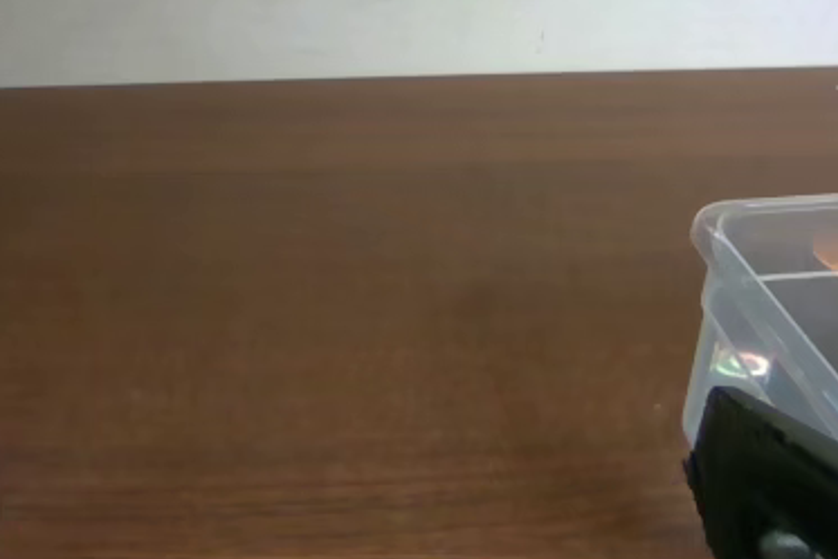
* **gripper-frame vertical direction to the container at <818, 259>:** down
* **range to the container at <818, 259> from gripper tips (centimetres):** 25
